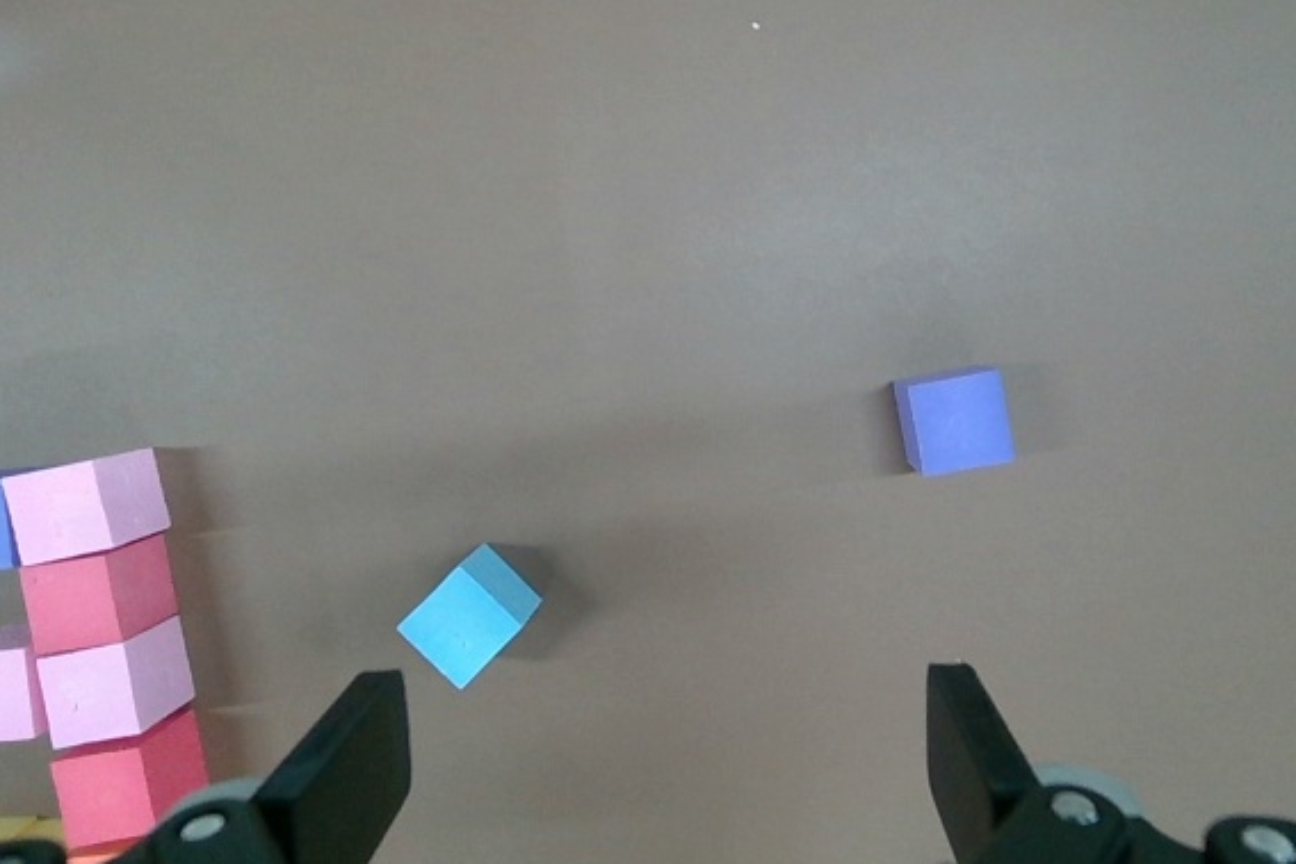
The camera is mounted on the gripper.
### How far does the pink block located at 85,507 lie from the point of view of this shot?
578 mm

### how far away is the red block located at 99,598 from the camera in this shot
579 mm

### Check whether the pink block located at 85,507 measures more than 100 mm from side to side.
no

